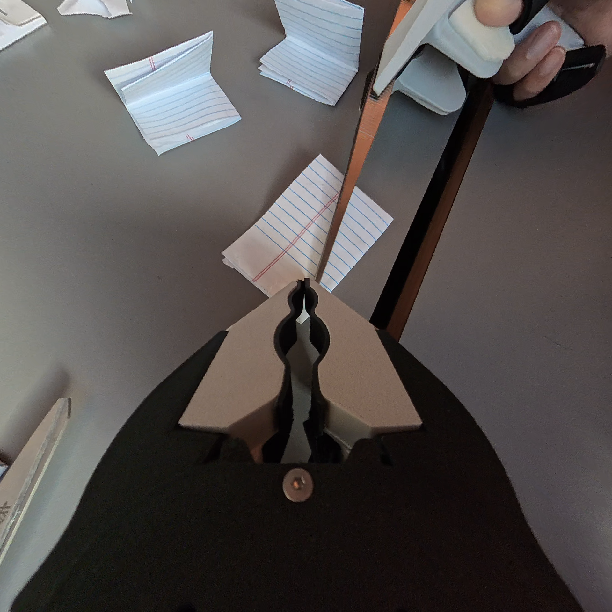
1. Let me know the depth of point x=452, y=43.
~6 in
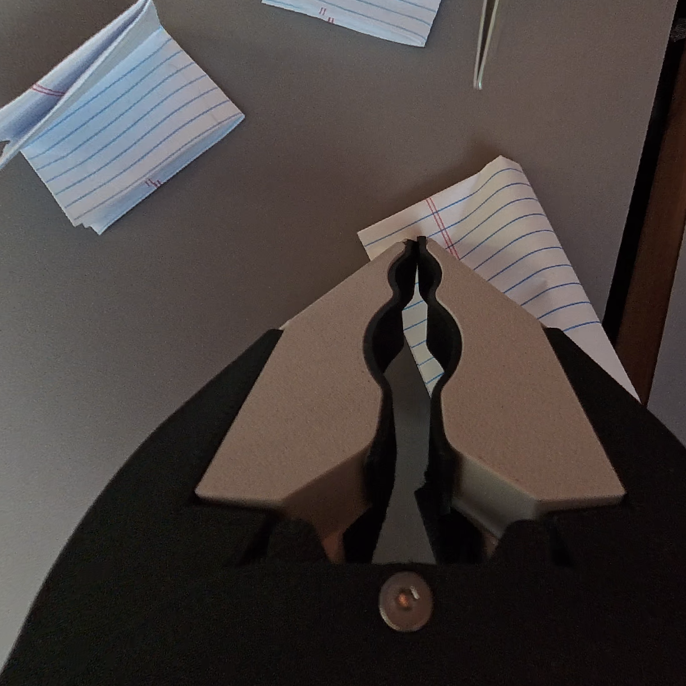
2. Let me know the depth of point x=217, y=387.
~4 in
